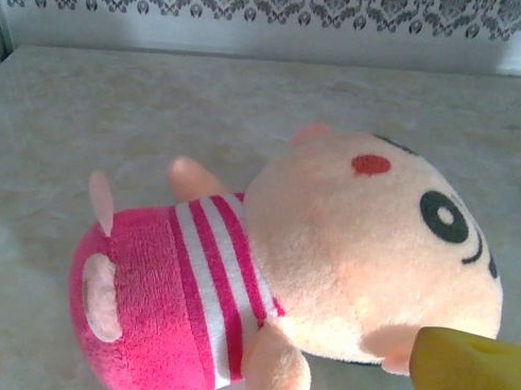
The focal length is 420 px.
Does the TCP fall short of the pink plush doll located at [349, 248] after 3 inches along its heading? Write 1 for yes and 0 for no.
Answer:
0
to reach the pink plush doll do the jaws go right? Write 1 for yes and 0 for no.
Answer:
1
